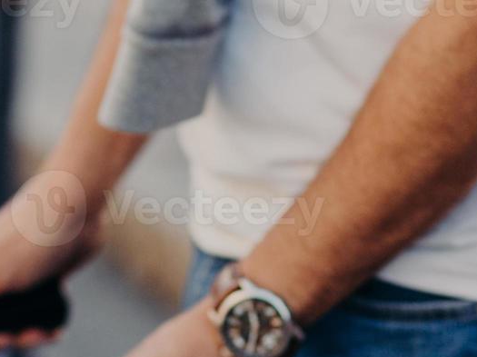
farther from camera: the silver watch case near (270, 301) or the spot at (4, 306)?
The spot at (4, 306).
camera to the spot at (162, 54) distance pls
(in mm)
Around 1534 millimetres.
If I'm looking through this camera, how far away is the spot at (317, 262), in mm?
Around 1469 millimetres.
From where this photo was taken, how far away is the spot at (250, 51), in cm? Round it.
Around 155 centimetres.
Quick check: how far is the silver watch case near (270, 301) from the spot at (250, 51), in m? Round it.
Around 0.17 metres.
